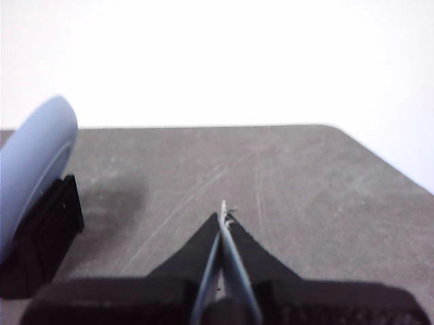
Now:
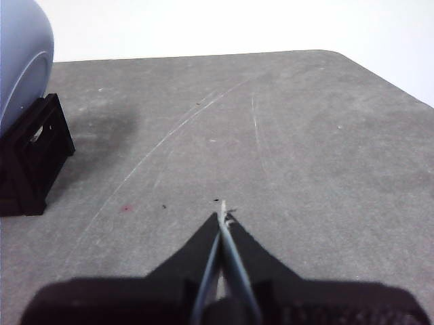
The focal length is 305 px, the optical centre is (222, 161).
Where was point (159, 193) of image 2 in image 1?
hidden
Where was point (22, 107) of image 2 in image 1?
[42, 191]
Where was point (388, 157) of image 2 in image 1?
[387, 246]
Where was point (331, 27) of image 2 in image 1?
[331, 106]
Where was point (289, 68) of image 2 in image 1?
[291, 143]
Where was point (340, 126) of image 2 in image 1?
[339, 209]
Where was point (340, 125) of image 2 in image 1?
[340, 208]
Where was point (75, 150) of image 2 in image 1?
[85, 226]
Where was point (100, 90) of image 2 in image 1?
[112, 160]
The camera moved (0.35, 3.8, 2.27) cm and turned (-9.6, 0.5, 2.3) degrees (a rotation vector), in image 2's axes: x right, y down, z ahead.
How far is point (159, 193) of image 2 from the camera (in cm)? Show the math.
In image 1: hidden, so can't triangulate
Depth ≈ 32.2 cm
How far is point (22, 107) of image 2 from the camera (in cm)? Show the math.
In image 1: (42, 191)
Lens distortion: small
Corrected for the turn = (42, 191) rotated by (9.6, -0.5, -2.3) degrees = (40, 147)
Disparity in y = 147 - 107 = 40 px
Pixels from centre = 147 - 161 = -14 px
Depth = (focal length · move down - pixels from centre · move ahead) / disparity = (305 · 3.8 - (-14) · 2.27) / 40 = (1159 - (-31.78)) / 40 = 1190.78 / 40 = 29.8 cm
